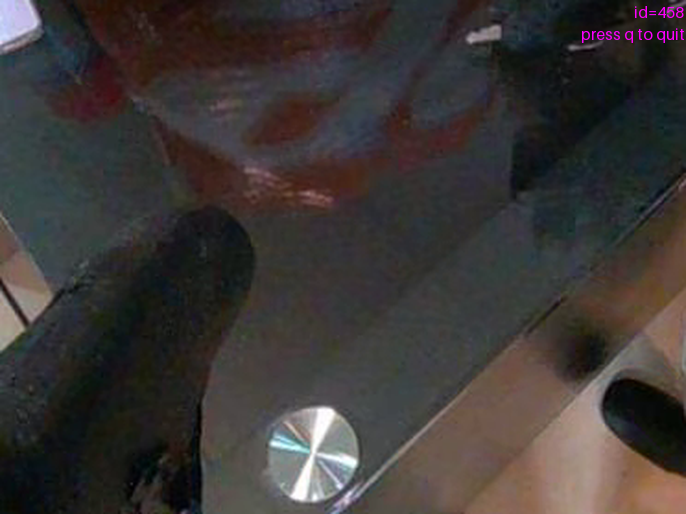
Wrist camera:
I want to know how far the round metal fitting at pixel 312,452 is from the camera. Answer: The round metal fitting at pixel 312,452 appears at a camera distance of 22.2 centimeters.
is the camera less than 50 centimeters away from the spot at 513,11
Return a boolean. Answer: true
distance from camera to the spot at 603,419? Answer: The spot at 603,419 is at a depth of 74.9 centimeters.
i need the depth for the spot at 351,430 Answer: Looking through the camera, the spot at 351,430 is about 22.4 centimeters away.
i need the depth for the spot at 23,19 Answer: The camera depth at the spot at 23,19 is 30.9 centimeters.
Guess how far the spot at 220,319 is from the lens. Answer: The estimated depth of the spot at 220,319 from the camera is 9.3 centimeters.
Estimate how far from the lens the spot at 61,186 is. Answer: The z-distance from the camera to the spot at 61,186 is 27.9 centimeters.
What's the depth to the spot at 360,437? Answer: Seen from the camera, the spot at 360,437 lies at a depth of 22.4 centimeters.
